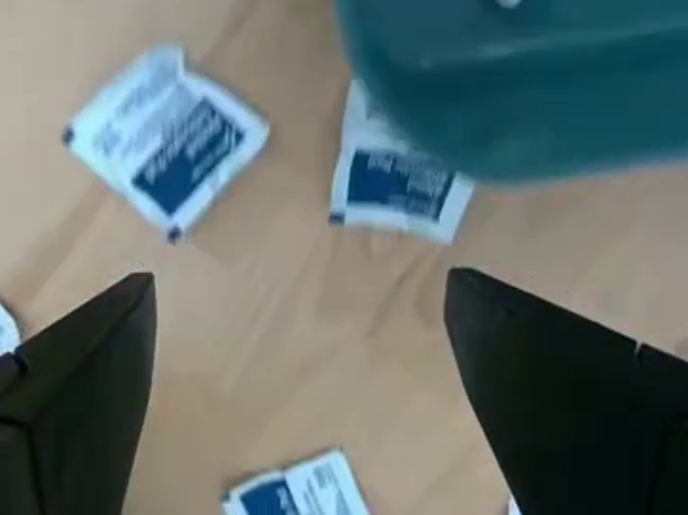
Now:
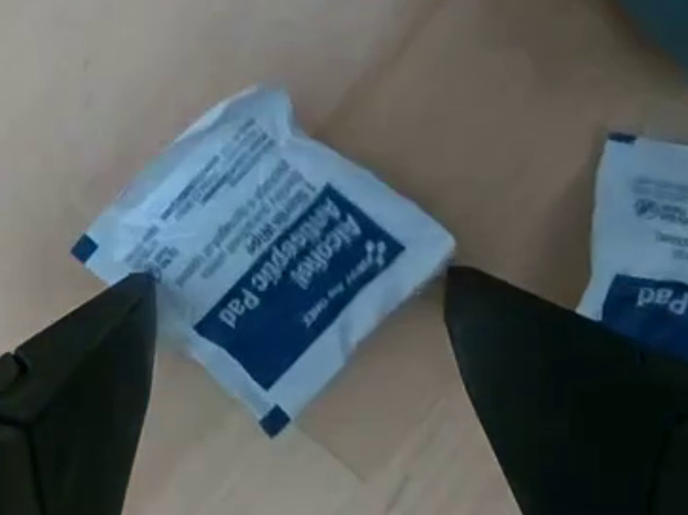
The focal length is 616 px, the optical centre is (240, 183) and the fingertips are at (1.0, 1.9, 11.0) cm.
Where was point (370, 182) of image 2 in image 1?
[226, 97]
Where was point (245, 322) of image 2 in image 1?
[159, 179]
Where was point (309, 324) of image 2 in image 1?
[194, 180]
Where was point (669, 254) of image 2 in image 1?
[384, 138]
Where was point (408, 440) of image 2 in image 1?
[252, 245]
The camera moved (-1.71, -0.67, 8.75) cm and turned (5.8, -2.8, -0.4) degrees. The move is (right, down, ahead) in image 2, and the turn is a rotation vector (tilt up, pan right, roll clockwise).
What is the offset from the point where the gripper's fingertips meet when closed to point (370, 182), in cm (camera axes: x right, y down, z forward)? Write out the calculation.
Same point in image 1: (226, 97)
Lens distortion: small
With the camera's turn undone = (226, 97) rotated by (-5.8, 2.8, 0.4) degrees = (257, 160)
Shift in x = 257 - 370 = -113 px
Pixels from centre = 257 - 240 = 17 px
Depth = (focal length × move right - pixels from centre × move ahead) / shift = (616 × (-1.71) - 17 × 8.75) / (-113) = (-1053.36 - 148.75) / (-113) = -1202.11 / (-113) = 10.6 cm
Right of the camera = (x - centre x) × depth / focal length = (370 - 240) × 10.6 / 616 = 2.2 cm
Down from the camera = (y - centre y) × depth / focal length = (182 - 183) × 10.6 / 616 = 0.0 cm
Offset = (right, down, depth) - fingertips = (2.2, 0.0, 10.6) - (1.0, 1.9, 11.0) = (1.2, -1.9, -0.4) cm
Is that point where the fingertips would close? no
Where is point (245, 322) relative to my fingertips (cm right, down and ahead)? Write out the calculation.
Same point in image 1: (159, 179)
Lens distortion: small
With the camera's turn undone = (159, 179) rotated by (-5.8, 2.8, 0.4) degrees = (189, 241)
Shift in y = 241 - 322 = -81 px
Pixels from centre = 241 - 183 = 58 px
Depth = (focal length × move down - pixels from centre × move ahead) / shift = (616 × (-0.67) - 58 × 8.75) / (-81) = (-412.72 - 507.5) / (-81) = -920.22 / (-81) = 11.4 cm
Right of the camera = (x - centre x) × depth / focal length = (245 - 240) × 11.4 / 616 = 0.1 cm
Down from the camera = (y - centre y) × depth / focal length = (322 - 183) × 11.4 / 616 = 2.6 cm
Offset = (right, down, depth) - fingertips = (0.1, 2.6, 11.4) - (1.0, 1.9, 11.0) = (-0.9, 0.7, 0.4) cm
Is that point where the fingertips would close? yes
